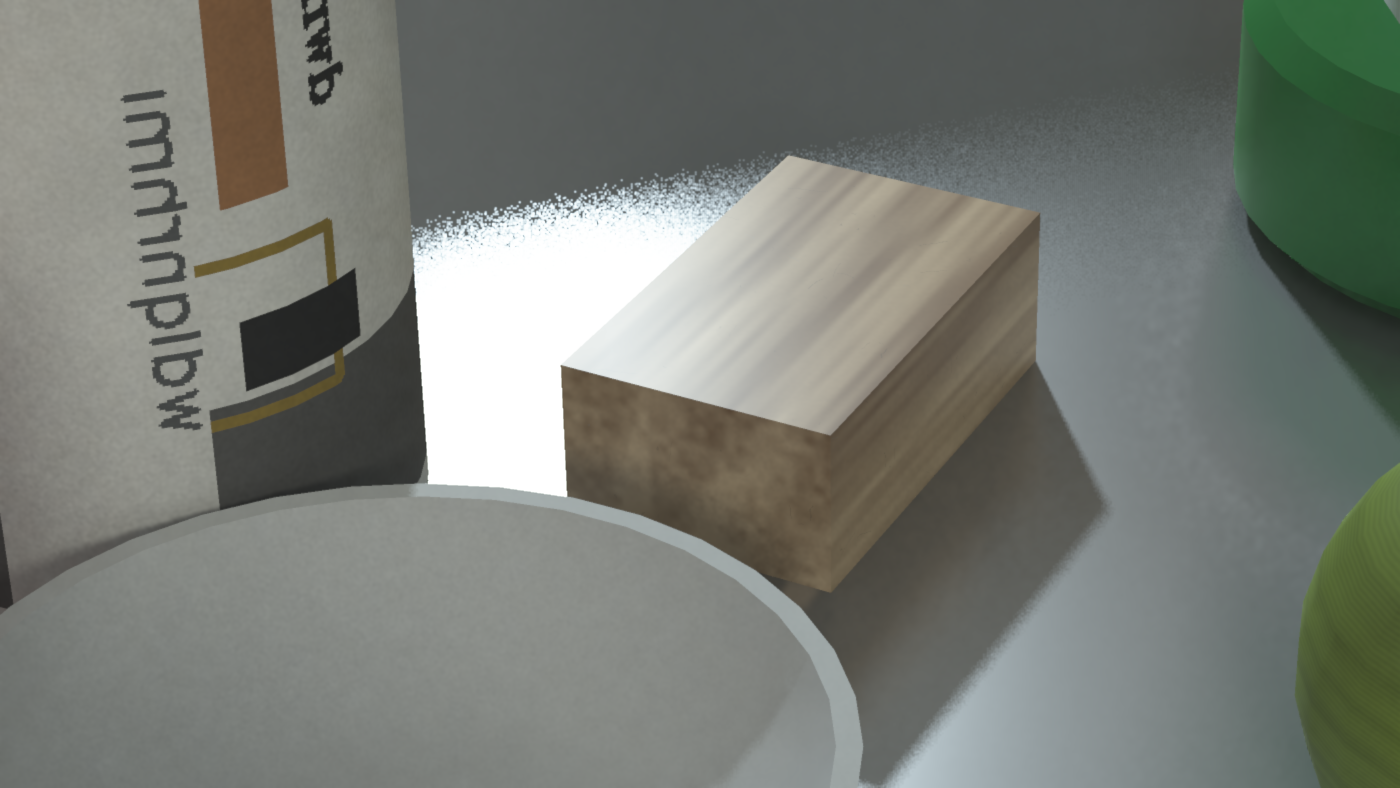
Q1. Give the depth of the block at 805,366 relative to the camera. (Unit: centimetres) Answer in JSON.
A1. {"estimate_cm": 46.9}

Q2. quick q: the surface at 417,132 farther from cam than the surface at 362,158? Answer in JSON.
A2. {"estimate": true}

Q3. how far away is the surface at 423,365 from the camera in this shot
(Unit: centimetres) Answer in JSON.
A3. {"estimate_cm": 51.8}

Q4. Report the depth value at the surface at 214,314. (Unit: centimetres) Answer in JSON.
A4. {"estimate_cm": 43.2}

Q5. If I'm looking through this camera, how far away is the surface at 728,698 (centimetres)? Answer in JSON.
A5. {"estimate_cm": 42.4}

